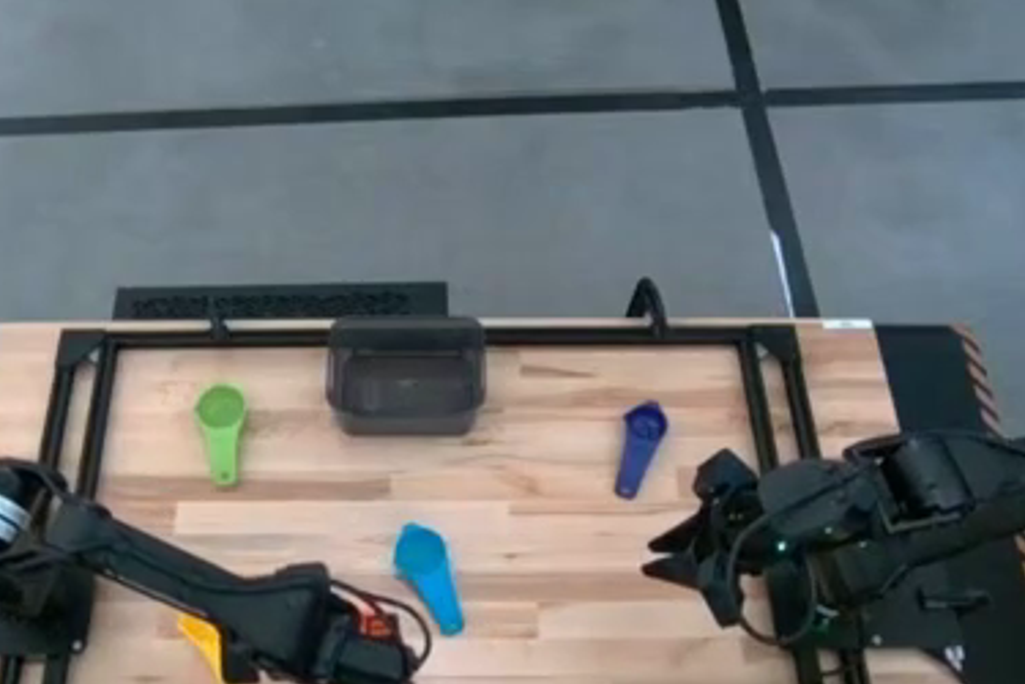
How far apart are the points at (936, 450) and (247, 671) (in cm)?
65.2
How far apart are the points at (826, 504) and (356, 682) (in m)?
0.41
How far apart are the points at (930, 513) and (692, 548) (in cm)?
18.6
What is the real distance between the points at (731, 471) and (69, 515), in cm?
54.5
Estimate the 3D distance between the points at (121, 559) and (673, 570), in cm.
48.2
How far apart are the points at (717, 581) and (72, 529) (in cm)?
51.3
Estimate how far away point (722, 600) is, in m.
0.72
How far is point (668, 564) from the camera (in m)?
0.80
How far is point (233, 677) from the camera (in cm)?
87.8
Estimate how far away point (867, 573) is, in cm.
88.2
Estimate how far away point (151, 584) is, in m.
0.67
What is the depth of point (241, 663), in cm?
88.1
